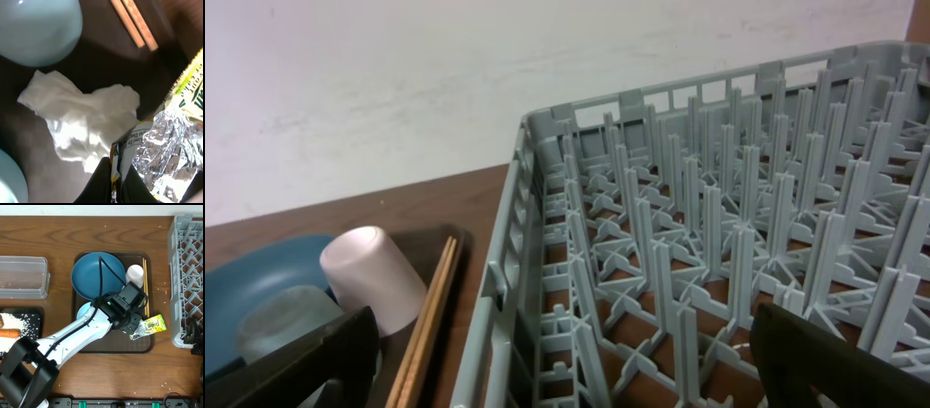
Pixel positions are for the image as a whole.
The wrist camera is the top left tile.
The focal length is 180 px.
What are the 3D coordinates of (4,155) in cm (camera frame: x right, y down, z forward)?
(-7.6, 4.2, 14.9)

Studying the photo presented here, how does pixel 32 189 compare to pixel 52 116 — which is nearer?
pixel 52 116

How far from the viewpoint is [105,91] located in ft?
0.473

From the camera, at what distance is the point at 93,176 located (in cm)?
7.2

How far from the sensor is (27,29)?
0.148 metres

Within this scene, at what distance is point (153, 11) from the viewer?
0.512 feet

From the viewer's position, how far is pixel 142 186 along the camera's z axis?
2.46 inches

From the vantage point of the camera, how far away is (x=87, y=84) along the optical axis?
15.8cm

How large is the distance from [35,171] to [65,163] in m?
0.026

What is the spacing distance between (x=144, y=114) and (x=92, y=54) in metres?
0.071

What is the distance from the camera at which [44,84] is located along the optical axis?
13.9 cm

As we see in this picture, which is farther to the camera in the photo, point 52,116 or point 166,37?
point 166,37

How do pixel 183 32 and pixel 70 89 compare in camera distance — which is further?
pixel 183 32

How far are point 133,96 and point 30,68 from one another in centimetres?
8.7

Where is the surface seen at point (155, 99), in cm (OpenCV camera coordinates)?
(5.0, -0.2, 16.6)

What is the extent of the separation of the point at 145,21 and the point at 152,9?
12 mm

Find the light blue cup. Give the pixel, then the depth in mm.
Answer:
(30, 28), 148 mm

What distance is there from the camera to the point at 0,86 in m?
0.151
